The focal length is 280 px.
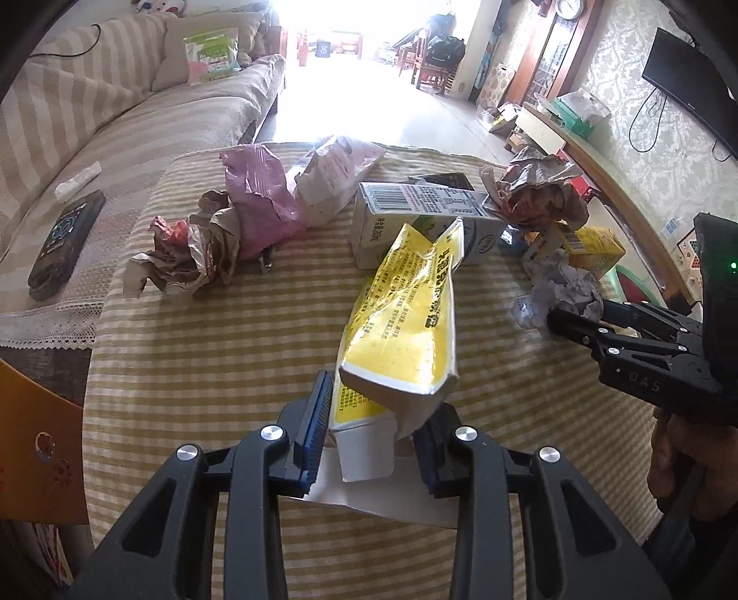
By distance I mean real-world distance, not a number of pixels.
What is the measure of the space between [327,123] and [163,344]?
1588mm

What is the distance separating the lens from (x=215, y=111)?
1.581ft

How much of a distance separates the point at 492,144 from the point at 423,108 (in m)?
0.62

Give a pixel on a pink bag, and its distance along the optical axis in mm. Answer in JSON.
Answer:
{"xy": [258, 202], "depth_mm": 152}

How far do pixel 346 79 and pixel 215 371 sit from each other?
113.61 inches

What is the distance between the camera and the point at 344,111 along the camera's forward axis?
1.46 meters

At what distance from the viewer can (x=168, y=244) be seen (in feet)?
0.42

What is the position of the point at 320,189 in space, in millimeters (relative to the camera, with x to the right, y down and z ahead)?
(-32, -78, 169)

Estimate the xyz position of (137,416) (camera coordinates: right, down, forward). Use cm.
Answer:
(-13.9, 6.3, 11.9)

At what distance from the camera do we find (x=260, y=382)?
148 millimetres

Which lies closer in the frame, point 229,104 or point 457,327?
point 457,327

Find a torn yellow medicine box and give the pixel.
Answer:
[406,319]

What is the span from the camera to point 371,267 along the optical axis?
201 mm

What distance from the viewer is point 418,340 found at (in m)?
0.08

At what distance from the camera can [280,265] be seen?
193mm

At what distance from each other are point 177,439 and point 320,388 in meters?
0.10

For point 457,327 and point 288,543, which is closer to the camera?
point 288,543

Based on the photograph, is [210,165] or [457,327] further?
[210,165]

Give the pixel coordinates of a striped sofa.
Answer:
(92,139)

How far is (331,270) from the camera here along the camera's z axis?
7.77 inches

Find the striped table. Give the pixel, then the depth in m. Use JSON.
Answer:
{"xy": [207, 369], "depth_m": 0.145}
